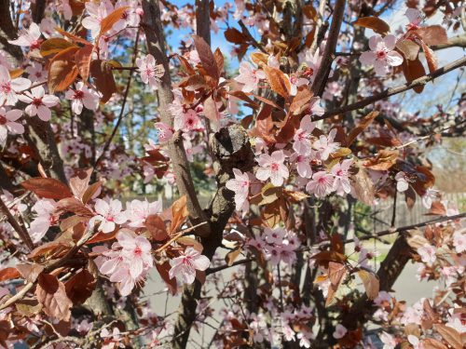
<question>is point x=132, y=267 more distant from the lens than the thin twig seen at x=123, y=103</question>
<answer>no</answer>
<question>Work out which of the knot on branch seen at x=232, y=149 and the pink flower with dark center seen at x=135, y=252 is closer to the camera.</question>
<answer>pink flower with dark center</answer>
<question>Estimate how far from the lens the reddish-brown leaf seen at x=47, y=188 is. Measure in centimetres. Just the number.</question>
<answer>32.1</answer>
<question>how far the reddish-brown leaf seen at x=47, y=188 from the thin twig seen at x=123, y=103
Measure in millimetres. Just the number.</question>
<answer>174</answer>
